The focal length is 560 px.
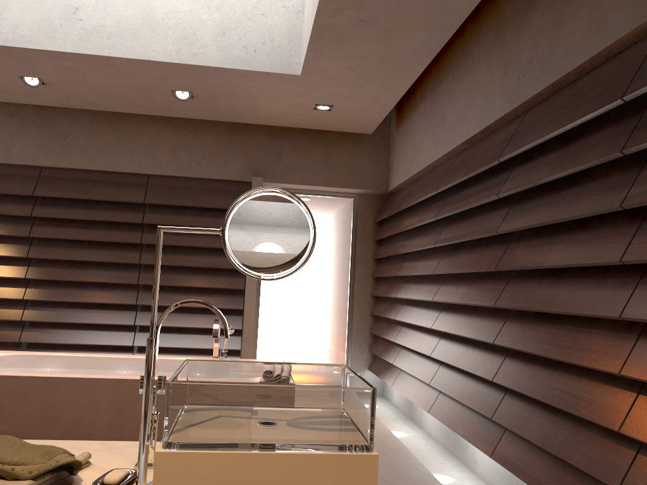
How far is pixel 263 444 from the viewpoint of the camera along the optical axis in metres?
1.07

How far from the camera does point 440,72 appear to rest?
13.9 ft

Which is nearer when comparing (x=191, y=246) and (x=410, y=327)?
(x=410, y=327)

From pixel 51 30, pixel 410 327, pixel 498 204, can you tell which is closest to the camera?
pixel 498 204

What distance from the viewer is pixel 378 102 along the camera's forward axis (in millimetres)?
4475

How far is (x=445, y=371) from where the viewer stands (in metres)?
3.68

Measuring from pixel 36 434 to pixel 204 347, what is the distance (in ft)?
8.16

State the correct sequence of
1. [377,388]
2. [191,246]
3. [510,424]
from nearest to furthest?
[510,424] → [191,246] → [377,388]

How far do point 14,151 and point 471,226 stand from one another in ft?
13.9

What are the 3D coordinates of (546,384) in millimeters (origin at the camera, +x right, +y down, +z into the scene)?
(953, 608, 2391)

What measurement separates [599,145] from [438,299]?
1776 mm

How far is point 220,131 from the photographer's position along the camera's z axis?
5.45 metres

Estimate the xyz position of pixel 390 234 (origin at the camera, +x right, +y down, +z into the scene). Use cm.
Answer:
(62, -7, 513)

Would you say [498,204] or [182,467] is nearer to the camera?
[182,467]

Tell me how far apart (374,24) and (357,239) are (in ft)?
9.51

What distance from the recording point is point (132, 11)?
12.6ft

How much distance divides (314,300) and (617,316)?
3.99 m

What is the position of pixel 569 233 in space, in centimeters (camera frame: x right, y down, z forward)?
(104, -4, 237)

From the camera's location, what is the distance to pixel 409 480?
301 centimetres

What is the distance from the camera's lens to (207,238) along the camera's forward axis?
5325mm

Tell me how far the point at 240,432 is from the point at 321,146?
15.4ft

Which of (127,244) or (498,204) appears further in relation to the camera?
(127,244)

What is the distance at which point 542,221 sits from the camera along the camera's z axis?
2444mm
